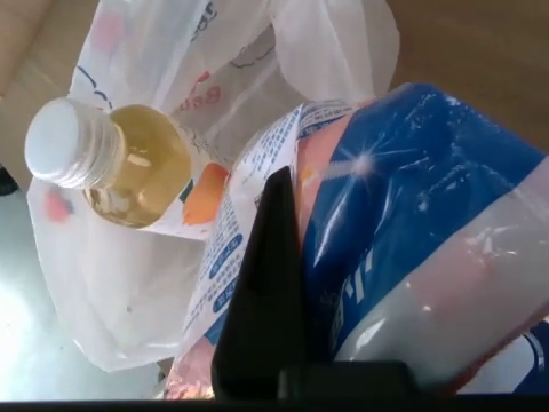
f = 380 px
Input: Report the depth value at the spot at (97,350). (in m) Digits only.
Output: 0.253
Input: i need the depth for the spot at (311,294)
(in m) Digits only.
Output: 0.089
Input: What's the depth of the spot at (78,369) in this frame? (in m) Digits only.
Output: 1.354
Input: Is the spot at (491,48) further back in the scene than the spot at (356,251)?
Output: Yes
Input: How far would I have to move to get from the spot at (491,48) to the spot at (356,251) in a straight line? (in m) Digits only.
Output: 0.246
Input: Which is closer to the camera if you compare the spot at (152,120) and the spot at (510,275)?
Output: spot at (510,275)
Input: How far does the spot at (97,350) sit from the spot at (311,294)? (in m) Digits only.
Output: 0.223
